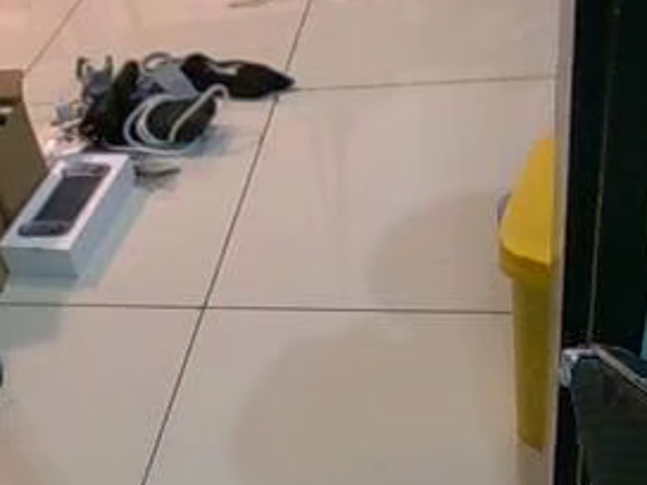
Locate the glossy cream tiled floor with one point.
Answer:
(291, 400)

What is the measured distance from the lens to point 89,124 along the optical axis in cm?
167.9

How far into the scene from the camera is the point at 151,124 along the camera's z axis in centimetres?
165.7

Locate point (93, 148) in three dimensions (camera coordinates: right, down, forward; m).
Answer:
(-0.399, -0.165, 1.654)

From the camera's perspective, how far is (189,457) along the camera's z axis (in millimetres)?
1141

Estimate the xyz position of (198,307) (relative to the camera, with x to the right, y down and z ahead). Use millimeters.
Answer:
(-176, 90, 1344)

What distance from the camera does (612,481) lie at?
0.105m

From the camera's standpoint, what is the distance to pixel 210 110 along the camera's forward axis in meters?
1.668

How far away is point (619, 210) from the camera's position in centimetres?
41.1

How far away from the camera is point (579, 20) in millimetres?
376

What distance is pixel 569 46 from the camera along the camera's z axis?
1.295ft
